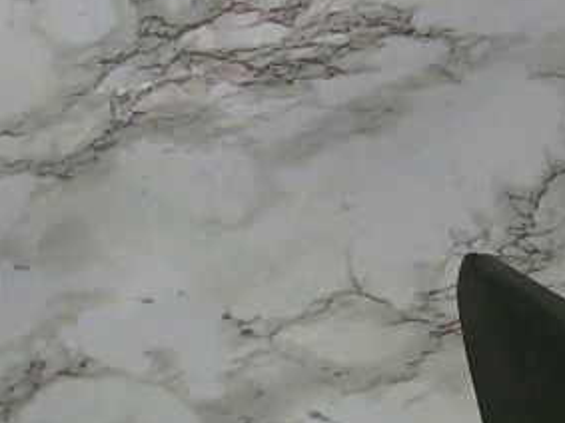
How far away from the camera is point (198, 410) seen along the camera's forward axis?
328mm

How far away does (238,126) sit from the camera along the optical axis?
29.5 centimetres

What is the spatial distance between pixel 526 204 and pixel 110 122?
0.523ft

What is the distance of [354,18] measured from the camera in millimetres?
279

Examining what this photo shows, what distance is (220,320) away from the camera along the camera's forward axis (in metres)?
0.316

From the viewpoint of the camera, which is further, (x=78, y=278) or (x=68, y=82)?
(x=78, y=278)

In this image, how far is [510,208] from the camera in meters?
0.290

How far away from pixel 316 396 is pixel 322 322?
1.25 inches

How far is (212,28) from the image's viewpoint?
28.7 centimetres

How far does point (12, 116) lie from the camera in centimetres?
30.6

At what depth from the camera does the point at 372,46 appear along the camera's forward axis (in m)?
0.281

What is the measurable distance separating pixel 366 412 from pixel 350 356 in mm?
25

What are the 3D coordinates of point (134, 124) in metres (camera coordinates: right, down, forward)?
(-0.057, -0.034, 0.300)

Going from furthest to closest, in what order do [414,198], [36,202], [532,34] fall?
[36,202] > [414,198] > [532,34]

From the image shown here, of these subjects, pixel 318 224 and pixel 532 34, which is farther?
pixel 318 224

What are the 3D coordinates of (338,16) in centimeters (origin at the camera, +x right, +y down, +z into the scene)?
(2.0, -7.0, 28.0)

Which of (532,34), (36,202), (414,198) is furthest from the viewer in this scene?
(36,202)

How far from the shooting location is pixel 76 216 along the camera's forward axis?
1.027ft

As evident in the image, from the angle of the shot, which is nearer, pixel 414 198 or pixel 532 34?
pixel 532 34

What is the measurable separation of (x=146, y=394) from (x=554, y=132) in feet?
0.629

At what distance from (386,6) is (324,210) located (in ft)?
0.258

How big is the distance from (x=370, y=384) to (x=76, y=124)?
0.154 m

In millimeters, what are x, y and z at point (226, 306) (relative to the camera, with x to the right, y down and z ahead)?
(-22, 37, 314)
